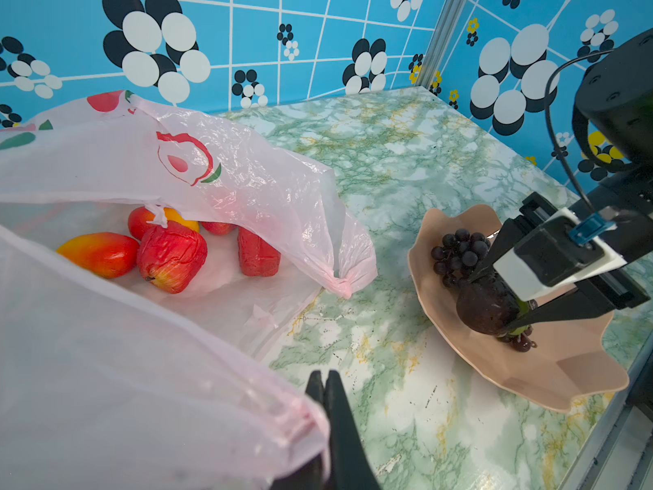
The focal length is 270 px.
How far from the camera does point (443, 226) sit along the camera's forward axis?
398 millimetres

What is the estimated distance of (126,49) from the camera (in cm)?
43.8

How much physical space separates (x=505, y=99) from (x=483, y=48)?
0.14m

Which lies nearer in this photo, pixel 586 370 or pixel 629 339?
pixel 586 370

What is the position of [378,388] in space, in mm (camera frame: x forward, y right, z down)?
(305, 56, 143)

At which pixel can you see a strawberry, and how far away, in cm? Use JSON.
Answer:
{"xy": [256, 255], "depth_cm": 32.5}

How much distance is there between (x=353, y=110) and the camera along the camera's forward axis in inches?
25.90

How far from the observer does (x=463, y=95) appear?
78.6 centimetres

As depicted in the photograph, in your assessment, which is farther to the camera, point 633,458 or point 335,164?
point 335,164

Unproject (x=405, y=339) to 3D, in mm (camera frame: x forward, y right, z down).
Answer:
(343, 96, 106)

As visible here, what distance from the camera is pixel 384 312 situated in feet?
1.17

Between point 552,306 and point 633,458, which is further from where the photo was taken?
point 633,458

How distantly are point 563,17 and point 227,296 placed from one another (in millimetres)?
844

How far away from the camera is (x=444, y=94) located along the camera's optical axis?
83.0 cm

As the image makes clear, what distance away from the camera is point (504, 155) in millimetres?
655

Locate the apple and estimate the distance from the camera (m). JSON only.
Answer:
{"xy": [170, 258], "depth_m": 0.291}

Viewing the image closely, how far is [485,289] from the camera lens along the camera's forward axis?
290mm

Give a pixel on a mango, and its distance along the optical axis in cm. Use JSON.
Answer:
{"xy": [100, 255], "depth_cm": 29.6}

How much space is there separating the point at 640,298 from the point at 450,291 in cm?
19.0

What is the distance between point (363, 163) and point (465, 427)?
411 millimetres
